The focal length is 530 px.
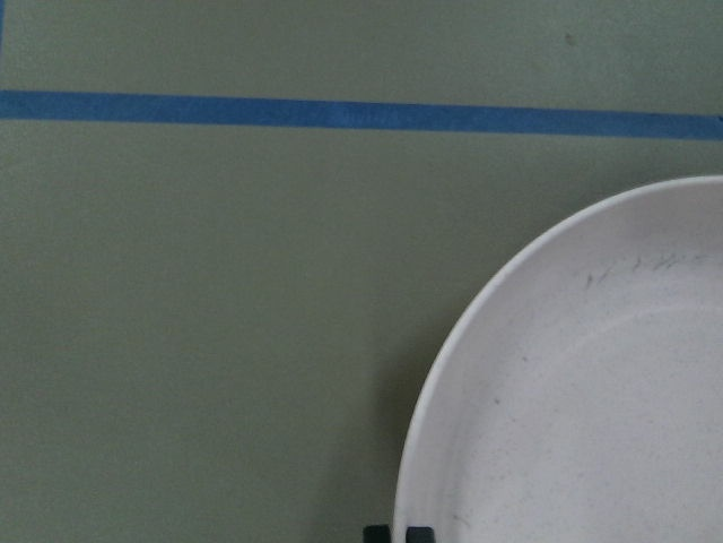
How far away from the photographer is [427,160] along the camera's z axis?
0.611ft

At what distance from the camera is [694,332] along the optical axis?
0.183 meters

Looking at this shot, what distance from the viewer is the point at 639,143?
19.5 centimetres

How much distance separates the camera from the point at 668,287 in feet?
0.597

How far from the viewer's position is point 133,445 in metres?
0.166

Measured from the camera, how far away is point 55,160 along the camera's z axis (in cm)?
17.3

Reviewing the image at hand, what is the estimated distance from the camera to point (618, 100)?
0.197m

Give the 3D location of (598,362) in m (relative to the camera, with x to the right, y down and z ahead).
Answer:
(0.080, 0.030, 0.179)

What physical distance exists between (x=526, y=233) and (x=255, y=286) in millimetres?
97

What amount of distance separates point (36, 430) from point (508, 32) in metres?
0.211

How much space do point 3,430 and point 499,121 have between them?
0.637 feet

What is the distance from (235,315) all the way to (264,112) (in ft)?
0.231

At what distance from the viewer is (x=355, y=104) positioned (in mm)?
186

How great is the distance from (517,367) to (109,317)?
5.27 inches

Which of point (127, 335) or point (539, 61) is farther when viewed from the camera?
point (539, 61)

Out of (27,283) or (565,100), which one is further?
(565,100)

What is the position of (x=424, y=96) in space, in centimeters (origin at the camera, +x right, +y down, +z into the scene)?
(2.2, -6.4, 18.9)

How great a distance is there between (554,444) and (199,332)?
0.122 metres

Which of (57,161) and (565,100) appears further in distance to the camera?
(565,100)

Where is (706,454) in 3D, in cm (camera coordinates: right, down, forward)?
(11.8, 6.1, 17.8)

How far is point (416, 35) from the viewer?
0.191 metres
